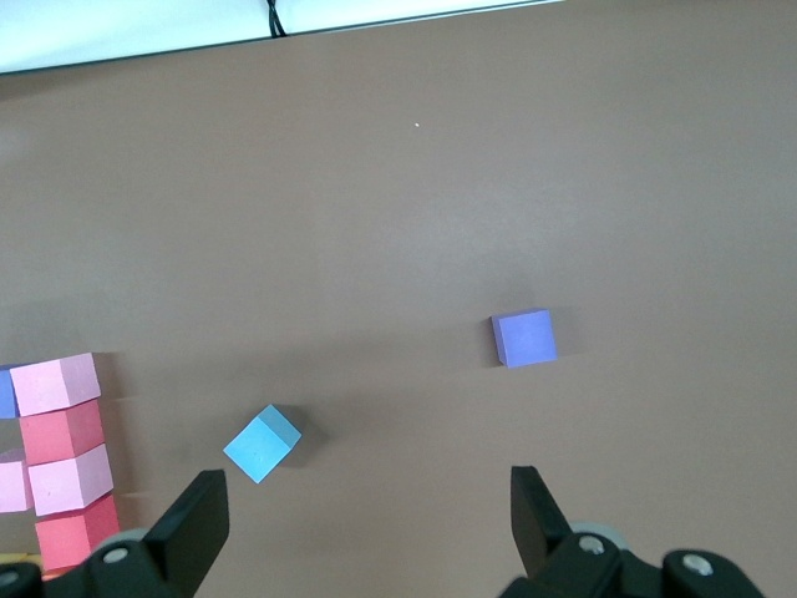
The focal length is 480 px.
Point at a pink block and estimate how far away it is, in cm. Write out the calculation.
Position in the image: (65, 383)
Edge pixels: (51, 361), (60, 408)
Apparent size = √((60 − 51)² + (408 − 361)²) = 48 px
Actual size ≈ 5.8 cm
Distance = focal length × actual size ÷ apparent size = 480 × 5.8 ÷ 48 = 58.0 cm
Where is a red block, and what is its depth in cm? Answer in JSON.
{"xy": [70, 536], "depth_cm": 58.9}
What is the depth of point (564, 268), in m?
0.619
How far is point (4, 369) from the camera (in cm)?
59.1
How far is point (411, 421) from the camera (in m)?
0.631
